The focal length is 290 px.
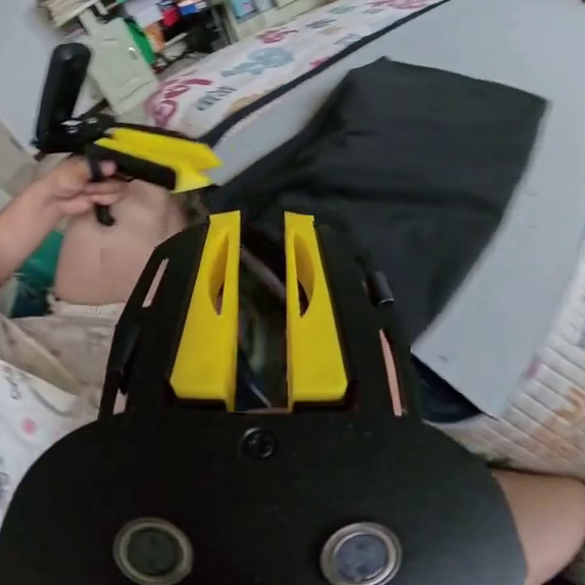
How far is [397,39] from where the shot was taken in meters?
0.458

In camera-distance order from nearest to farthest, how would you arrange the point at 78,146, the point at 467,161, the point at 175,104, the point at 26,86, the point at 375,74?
the point at 78,146 < the point at 467,161 < the point at 375,74 < the point at 175,104 < the point at 26,86

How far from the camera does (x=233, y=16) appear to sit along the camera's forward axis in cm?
174.8

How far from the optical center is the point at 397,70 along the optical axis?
0.356 metres

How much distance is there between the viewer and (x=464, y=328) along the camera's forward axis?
8.98 inches

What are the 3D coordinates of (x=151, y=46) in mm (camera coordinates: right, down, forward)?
(-1291, -2223, 1800)

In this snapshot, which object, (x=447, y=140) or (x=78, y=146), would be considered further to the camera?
(x=447, y=140)

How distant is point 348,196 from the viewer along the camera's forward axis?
0.923 feet

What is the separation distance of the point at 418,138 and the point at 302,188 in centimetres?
16.1

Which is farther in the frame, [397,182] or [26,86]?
[26,86]

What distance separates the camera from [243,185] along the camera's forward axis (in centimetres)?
34.8

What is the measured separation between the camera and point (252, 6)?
6.093ft

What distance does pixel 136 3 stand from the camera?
1.402 metres

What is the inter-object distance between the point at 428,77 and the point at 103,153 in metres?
0.461

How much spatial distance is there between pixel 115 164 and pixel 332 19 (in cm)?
88.4

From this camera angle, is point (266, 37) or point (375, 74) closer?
point (375, 74)

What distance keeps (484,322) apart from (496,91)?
357mm

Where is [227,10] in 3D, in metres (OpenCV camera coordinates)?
(-0.515, -2.397, 1.655)

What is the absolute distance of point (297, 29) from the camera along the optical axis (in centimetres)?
64.8

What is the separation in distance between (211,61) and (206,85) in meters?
0.169

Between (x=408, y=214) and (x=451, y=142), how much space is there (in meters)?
0.138

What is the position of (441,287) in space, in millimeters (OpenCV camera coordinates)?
(129, 0, 236)

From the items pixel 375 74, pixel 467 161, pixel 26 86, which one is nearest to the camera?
pixel 467 161
